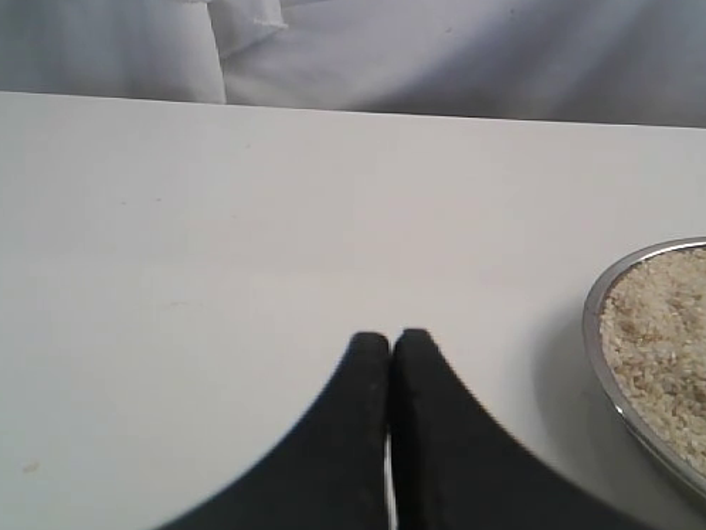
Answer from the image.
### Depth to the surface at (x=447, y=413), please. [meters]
Approx. 0.089m.

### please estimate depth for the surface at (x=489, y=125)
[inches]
Approx. 24.9in.

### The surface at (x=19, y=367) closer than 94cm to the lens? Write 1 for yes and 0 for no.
1

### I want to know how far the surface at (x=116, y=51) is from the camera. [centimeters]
Approx. 69.7cm.

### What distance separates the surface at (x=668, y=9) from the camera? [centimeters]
Approx. 69.7cm.

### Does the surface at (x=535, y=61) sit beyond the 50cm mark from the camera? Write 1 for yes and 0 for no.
1

